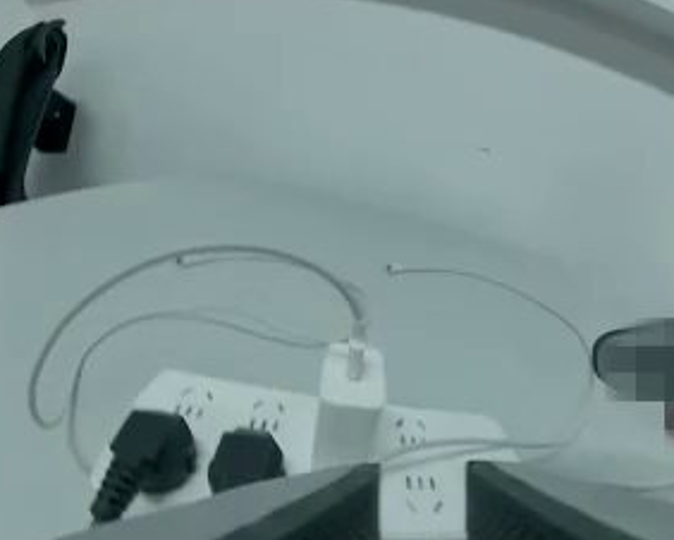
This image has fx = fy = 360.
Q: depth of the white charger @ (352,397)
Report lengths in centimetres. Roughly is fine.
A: Around 15 cm.
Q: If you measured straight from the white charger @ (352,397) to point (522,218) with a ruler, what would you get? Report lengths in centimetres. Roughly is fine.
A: Around 101 cm.
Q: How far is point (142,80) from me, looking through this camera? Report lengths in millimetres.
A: Approximately 1332 mm.
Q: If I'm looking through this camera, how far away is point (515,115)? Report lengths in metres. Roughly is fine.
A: I'd say 0.91 m.
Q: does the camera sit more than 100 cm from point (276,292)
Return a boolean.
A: false
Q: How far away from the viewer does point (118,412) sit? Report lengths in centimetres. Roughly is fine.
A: The camera is 22 cm from point (118,412).
